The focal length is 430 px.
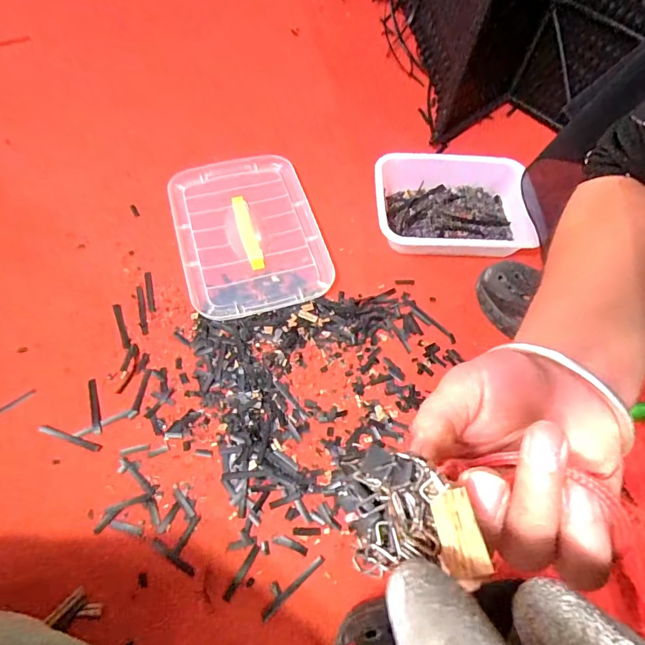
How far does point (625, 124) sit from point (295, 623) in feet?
1.939

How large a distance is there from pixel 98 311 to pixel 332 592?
54.0 centimetres

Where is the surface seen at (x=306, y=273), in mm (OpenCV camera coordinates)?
(-28, -85, 739)

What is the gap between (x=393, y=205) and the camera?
83.2cm

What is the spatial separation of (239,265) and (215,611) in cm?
50.1

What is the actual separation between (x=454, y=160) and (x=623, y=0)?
404mm

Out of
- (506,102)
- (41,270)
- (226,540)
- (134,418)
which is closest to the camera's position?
(226,540)

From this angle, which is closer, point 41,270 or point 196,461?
point 196,461

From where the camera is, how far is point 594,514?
0.454 ft

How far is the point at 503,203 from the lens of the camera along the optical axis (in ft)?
2.756

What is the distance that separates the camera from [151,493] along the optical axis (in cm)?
56.8

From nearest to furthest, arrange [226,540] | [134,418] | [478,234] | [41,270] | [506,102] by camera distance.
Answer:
[226,540] → [134,418] → [41,270] → [478,234] → [506,102]

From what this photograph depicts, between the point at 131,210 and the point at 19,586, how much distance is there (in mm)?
610

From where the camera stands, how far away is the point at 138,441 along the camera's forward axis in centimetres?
59.8

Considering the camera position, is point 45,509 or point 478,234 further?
point 478,234

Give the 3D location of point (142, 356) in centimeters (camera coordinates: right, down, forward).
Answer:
(-28.0, 5.3, 66.1)

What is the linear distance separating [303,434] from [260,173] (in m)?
0.541

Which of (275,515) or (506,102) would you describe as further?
(506,102)

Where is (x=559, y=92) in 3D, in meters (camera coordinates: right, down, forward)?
(0.548, -0.532, 0.985)

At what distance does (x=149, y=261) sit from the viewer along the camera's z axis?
0.749m

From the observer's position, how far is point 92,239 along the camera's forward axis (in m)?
0.763

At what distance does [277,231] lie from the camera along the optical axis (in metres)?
0.790

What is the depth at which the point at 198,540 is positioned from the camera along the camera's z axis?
0.541m
